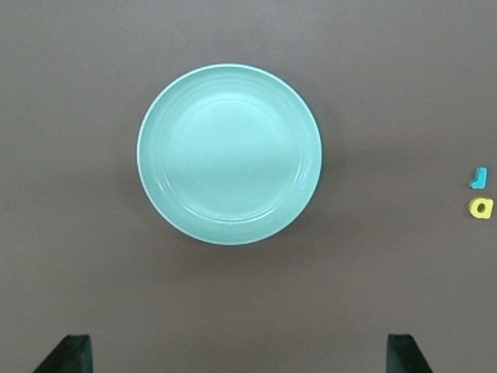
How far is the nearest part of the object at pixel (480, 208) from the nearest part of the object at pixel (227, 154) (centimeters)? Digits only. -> 18.4
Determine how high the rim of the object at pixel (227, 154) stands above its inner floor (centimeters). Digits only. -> 1.9
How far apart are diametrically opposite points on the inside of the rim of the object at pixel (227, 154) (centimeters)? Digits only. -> 18.5
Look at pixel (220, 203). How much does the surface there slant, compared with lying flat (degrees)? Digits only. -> 5
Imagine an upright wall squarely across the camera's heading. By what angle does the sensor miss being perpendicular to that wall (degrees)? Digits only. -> 13
